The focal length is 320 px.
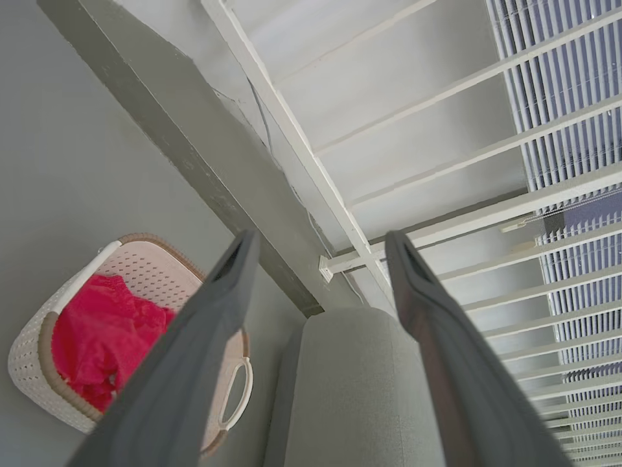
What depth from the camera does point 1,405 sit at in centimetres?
34.0

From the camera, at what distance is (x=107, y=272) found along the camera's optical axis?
470mm

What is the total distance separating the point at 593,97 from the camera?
690mm

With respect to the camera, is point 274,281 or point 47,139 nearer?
point 47,139

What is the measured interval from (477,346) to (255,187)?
32.46 inches

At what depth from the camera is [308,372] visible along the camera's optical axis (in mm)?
674

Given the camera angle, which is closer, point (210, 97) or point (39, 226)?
point (39, 226)

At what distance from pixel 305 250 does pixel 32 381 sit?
0.746m

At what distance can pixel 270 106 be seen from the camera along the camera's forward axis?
0.735 metres

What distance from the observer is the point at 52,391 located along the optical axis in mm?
290

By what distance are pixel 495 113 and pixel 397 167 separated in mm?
325

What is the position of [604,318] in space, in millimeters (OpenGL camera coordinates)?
(1040, -303, -1096)

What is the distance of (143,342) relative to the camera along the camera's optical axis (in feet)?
1.345

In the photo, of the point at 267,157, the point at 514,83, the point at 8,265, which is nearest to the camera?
the point at 8,265

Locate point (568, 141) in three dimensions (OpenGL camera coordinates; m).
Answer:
(0.652, 0.232, -0.780)

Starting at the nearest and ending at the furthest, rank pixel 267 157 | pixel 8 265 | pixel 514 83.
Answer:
pixel 8 265 < pixel 514 83 < pixel 267 157

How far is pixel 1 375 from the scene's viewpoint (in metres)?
0.350

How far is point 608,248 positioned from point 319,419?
1.015 m

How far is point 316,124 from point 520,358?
1.197 m

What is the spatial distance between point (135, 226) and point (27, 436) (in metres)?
0.331

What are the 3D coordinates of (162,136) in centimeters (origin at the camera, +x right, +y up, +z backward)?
(-31.6, 20.6, -66.3)

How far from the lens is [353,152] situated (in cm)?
104.5

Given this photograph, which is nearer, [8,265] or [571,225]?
[8,265]
